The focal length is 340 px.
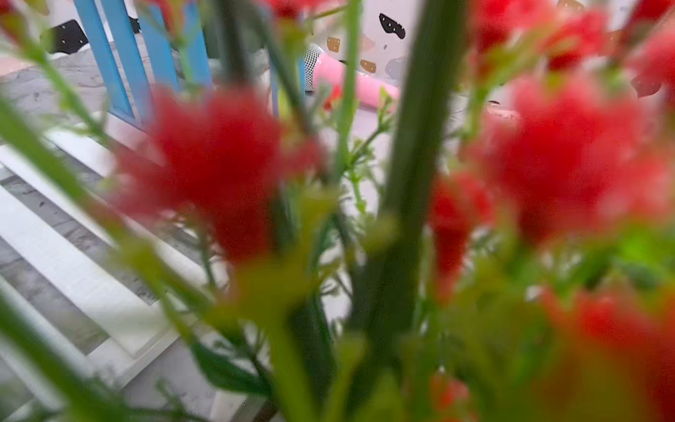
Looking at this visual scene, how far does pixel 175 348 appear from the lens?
0.17 m

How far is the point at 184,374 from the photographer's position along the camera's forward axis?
164mm

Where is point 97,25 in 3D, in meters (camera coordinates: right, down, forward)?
(-0.158, -0.116, 0.245)

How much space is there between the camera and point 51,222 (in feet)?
0.68

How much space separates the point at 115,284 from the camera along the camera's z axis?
18.1 cm

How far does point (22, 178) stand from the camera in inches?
9.10

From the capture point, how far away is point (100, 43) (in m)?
0.25

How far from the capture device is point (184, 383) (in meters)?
0.16

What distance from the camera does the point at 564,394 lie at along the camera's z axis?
6.7cm

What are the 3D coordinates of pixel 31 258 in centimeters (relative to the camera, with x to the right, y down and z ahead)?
(-15.5, 2.3, 18.8)

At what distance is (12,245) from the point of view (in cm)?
19.3

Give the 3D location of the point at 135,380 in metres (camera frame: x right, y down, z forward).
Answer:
(-0.089, 0.071, 0.160)
